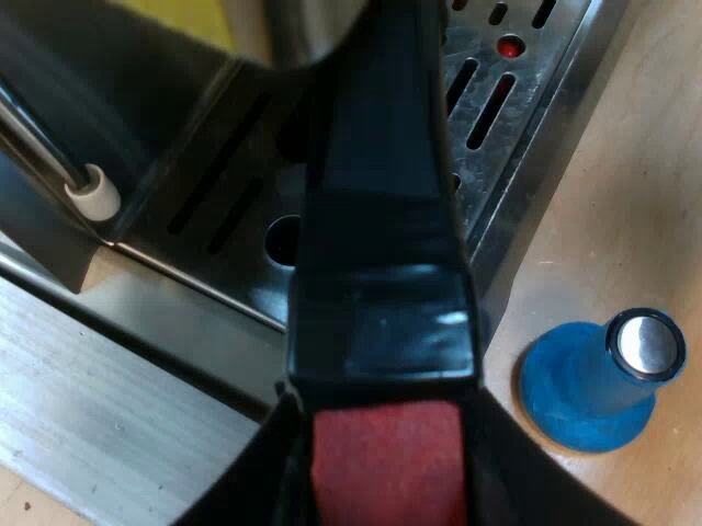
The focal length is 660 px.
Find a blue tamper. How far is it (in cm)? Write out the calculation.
Location: (587, 384)
Edges: (590, 323), (617, 448)
Apparent span = √((617 − 590)² + (448 − 323)²) = 128 px
True span ≈ 4.8 cm
Distance = focal length × true span ÷ apparent span = 660 × 4.8 ÷ 128 = 24.8 cm
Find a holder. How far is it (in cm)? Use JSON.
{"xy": [377, 209], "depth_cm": 9.3}
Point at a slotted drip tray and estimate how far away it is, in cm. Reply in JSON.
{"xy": [514, 110], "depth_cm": 24.7}
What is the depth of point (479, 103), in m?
0.248
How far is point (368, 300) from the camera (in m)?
0.088
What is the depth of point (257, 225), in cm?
23.1
